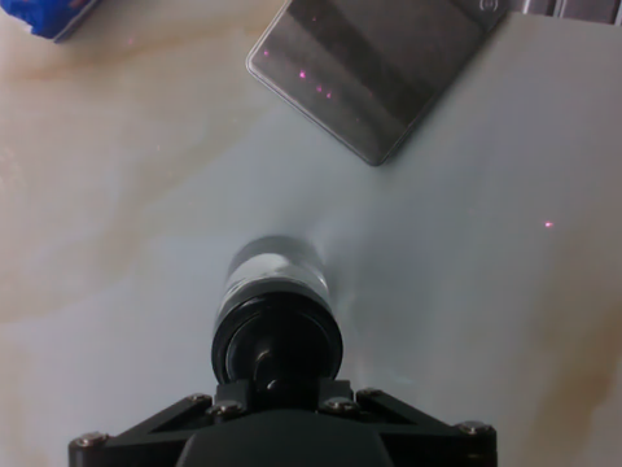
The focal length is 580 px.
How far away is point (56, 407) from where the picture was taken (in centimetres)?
40.7

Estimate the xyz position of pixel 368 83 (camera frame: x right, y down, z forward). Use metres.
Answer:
(0.034, -0.090, 0.351)

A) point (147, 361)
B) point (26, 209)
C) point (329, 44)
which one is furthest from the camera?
point (147, 361)

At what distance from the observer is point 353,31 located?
13.53 inches

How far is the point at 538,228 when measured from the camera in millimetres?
392

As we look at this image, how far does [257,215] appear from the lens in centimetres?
38.2

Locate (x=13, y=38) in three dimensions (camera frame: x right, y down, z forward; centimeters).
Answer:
(-18.0, -11.8, 35.0)

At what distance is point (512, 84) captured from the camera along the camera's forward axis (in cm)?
36.9

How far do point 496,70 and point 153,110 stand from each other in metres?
0.215

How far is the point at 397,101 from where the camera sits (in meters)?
0.354

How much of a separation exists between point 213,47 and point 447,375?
0.270 metres

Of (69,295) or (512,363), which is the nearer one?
(69,295)

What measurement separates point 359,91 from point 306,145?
0.158 feet

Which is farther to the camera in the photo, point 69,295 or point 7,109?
point 69,295

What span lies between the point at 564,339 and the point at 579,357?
0.73 inches

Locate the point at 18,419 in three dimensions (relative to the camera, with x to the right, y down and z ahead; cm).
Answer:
(-20.5, 13.0, 40.8)

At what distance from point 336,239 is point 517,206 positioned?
0.395 ft

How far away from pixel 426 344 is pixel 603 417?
14.0 centimetres

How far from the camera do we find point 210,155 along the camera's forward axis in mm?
371

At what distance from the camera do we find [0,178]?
1.210ft

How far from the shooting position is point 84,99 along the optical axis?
0.360 m

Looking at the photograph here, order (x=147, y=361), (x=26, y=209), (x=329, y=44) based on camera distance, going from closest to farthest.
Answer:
(x=329, y=44), (x=26, y=209), (x=147, y=361)

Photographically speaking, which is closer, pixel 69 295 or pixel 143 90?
pixel 143 90
